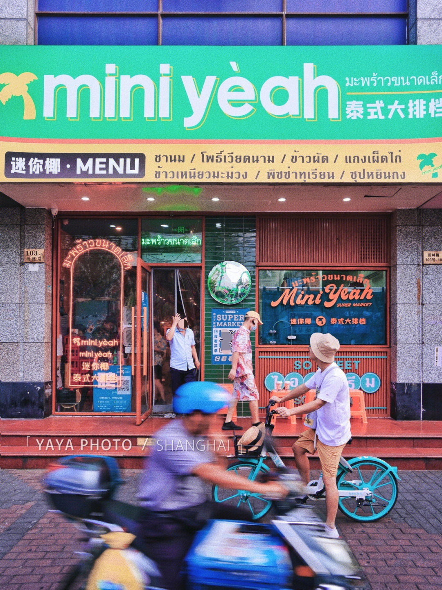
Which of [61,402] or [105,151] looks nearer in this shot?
[105,151]

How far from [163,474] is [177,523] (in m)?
0.27

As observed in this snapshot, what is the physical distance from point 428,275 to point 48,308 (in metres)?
6.73

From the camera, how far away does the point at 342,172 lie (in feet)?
21.9

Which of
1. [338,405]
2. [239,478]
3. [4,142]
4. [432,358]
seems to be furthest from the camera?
[432,358]

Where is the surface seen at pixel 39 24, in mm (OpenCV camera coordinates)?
(-3233, -4811, 8258)

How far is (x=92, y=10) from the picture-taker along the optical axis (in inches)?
324

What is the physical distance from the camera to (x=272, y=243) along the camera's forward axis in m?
8.62

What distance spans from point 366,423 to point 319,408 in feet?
13.2

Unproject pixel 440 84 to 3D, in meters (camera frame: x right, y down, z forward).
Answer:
(3.23, -3.09, 6.82)

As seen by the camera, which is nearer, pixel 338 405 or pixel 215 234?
pixel 338 405

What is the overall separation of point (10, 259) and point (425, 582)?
295 inches

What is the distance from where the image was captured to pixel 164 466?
2557 millimetres

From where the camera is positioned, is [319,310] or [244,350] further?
[319,310]

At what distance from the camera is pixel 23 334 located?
8086mm

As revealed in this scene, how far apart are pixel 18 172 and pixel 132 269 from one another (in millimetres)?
2702

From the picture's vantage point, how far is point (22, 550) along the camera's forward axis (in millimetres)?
4180

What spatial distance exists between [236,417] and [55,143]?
530 centimetres

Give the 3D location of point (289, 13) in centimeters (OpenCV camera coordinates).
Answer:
(121, -494, 816)

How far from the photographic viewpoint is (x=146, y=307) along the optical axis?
840 centimetres

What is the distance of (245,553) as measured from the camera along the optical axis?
238 cm

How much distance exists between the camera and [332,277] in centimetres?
865

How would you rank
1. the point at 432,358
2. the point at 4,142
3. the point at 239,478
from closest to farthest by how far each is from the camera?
1. the point at 239,478
2. the point at 4,142
3. the point at 432,358
